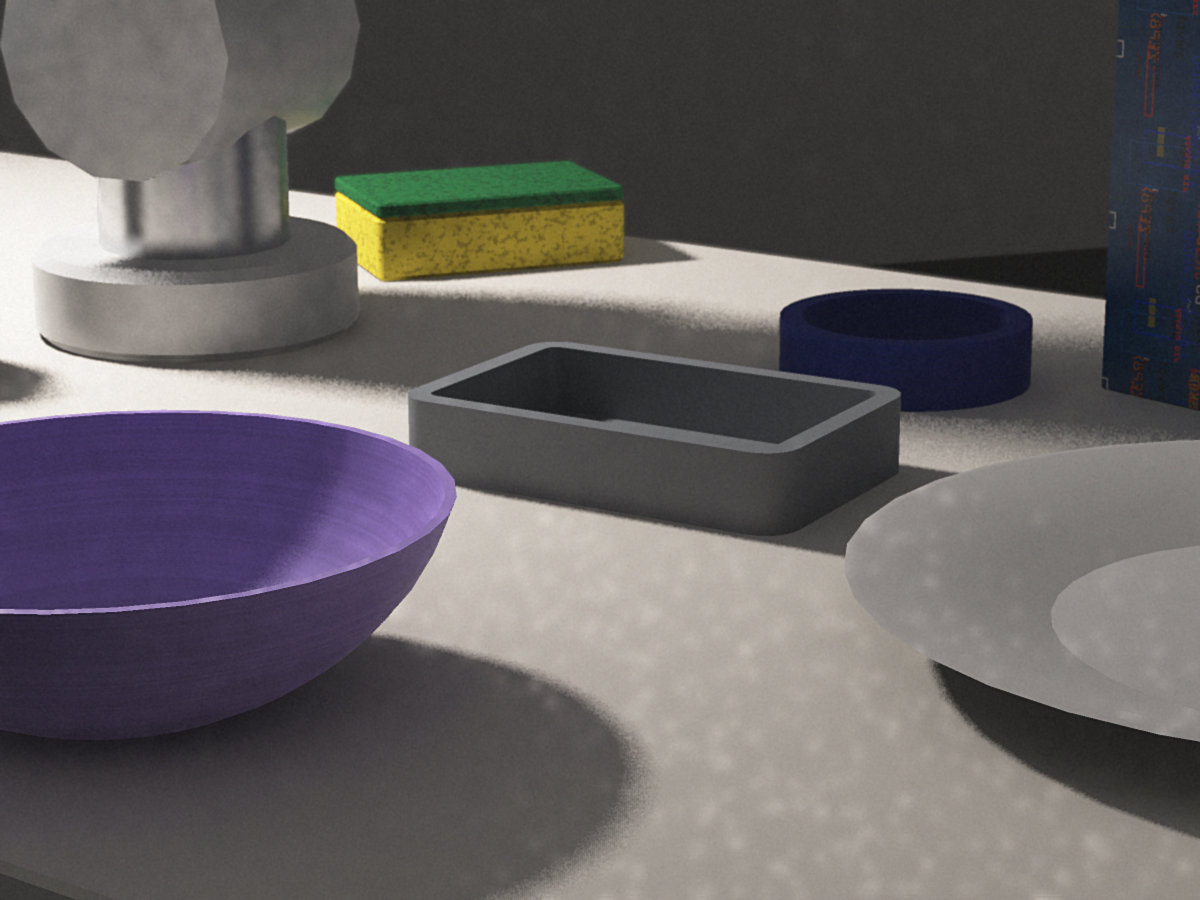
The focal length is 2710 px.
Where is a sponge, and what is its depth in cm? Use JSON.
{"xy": [481, 219], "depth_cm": 117.1}
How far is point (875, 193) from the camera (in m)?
4.139
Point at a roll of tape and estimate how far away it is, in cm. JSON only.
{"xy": [912, 362], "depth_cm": 94.9}
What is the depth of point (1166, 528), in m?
0.799
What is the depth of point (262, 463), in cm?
76.2
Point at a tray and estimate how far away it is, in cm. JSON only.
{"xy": [656, 458], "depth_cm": 82.9}
